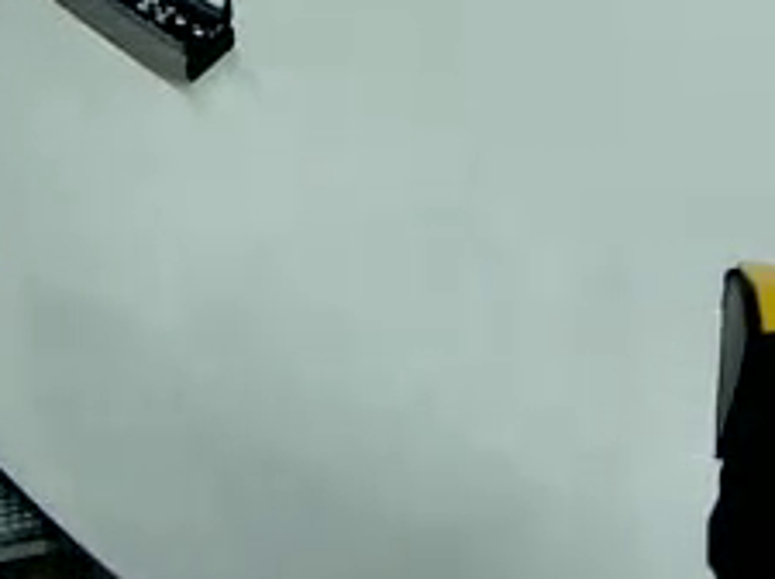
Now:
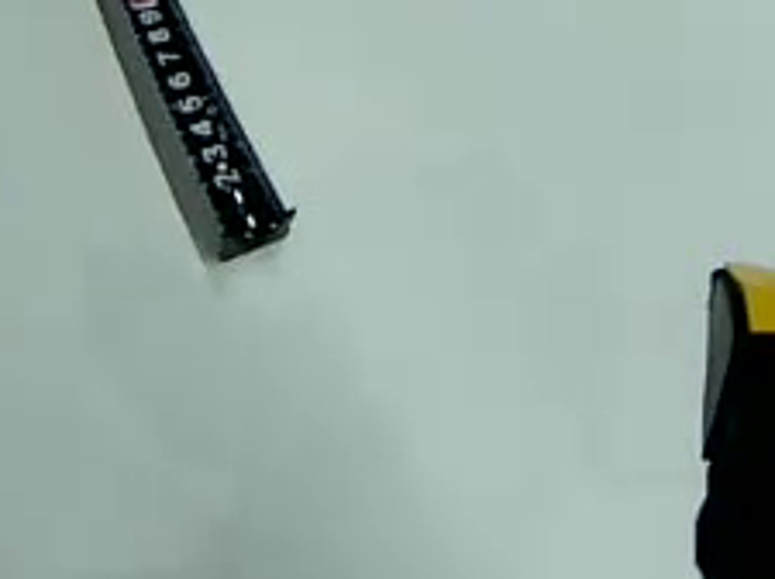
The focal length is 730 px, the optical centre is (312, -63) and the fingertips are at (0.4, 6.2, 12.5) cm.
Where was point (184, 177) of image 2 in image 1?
[130, 35]
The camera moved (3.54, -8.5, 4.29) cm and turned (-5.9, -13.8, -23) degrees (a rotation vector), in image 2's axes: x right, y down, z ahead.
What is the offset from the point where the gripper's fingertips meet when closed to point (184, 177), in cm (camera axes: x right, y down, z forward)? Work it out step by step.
In image 1: (130, 35)
Lens distortion: small
Corrected for the turn = (130, 35) rotated by (5.9, 13.8, 23) degrees = (297, -83)
Parallax in y = -83 - 177 = -260 px
Pixels from centre = -83 - (-63) = -20 px
Depth = (focal length * move down - pixels from centre * move ahead) / parallax = (730 * (-8.5) - (-20) * 4.29) / (-260) = (-6205 - (-85.8)) / (-260) = -6119.2 / (-260) = 23.5 cm
Right of the camera ≈ -4.3 cm
Down from the camera ≈ 8.1 cm
Offset = (right, down, depth) - fingertips = (-4.3, 8.1, 23.5) - (0.4, 6.2, 12.5) = (-4.7, 1.9, 11.0) cm
Is that point where the fingertips would close? no
